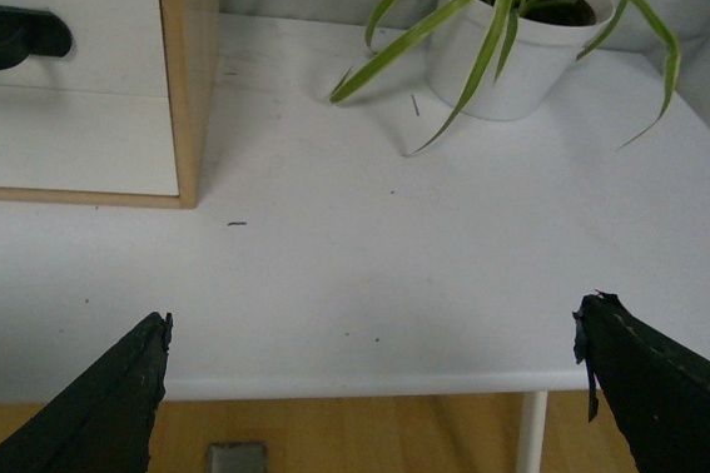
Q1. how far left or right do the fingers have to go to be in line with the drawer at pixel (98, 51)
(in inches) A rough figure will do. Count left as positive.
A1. 6

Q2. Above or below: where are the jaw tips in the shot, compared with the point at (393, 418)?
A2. Above

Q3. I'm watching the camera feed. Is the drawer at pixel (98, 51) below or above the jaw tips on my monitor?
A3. Above

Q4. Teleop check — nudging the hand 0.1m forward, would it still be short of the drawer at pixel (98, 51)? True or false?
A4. True

